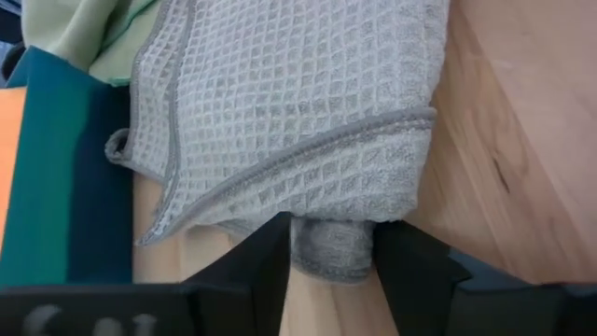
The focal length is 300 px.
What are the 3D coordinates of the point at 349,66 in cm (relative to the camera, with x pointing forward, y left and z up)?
(10.6, -1.7, 3.7)

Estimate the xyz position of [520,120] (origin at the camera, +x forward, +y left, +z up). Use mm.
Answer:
(83, -61, 14)

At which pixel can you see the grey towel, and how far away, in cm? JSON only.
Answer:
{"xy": [331, 251], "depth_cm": 10.2}

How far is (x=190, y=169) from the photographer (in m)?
0.151

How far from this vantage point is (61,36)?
27.5cm

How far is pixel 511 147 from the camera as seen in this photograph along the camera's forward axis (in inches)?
3.29

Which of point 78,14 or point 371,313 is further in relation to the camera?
point 78,14

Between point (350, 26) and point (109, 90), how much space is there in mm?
206

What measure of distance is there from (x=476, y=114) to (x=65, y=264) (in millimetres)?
214

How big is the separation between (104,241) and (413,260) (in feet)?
0.638

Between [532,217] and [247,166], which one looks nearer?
[532,217]

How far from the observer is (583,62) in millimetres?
78

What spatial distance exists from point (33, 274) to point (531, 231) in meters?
0.218

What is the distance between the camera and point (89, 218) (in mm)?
187

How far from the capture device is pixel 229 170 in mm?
131

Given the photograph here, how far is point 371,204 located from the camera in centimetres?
9.1

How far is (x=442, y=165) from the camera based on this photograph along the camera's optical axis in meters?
0.093

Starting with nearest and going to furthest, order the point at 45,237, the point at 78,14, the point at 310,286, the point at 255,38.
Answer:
1. the point at 310,286
2. the point at 255,38
3. the point at 45,237
4. the point at 78,14
